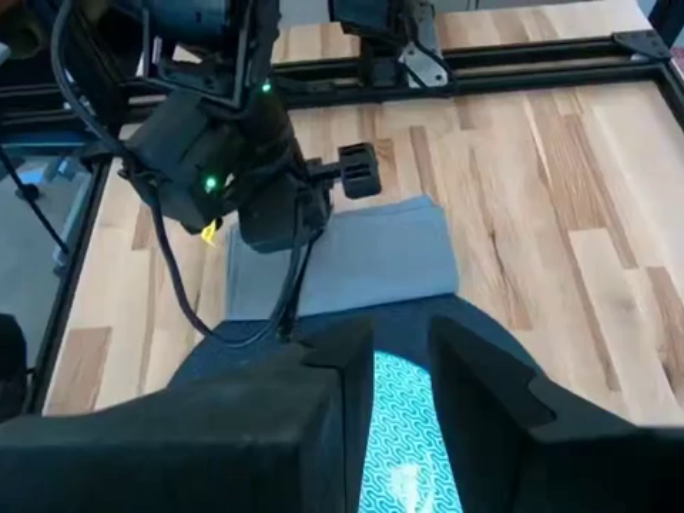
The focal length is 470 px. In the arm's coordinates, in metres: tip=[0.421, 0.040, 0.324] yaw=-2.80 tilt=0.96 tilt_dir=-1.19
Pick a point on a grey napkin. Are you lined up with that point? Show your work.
Grey napkin: at (384, 255)
Going straight down, the gripper lands at: (395, 507)
Offset right in the image ≈ -0.004 m
Offset up in the image ≈ 0.235 m
Image right, in the arm's axes = (cos(yaw), sin(yaw)) = (cos(-2.80), sin(-2.80)) = (-0.942, -0.335)
Image up, in the arm's axes = (-sin(yaw), cos(yaw)) = (0.335, -0.942)
Move = offset right × image right + offset up × image up = -0.004 × (-0.942, -0.335) + 0.235 × (0.335, -0.942) = (0.082, -0.220) m
Target = tip + move = (0.421, 0.040) + (0.082, -0.220) = (0.503, -0.180) m
Distance to move = √(0.082² + (-0.220)²) = 0.235 m
Lined up (within 0.02 m)? 0.235 ≥ 0.02, so no
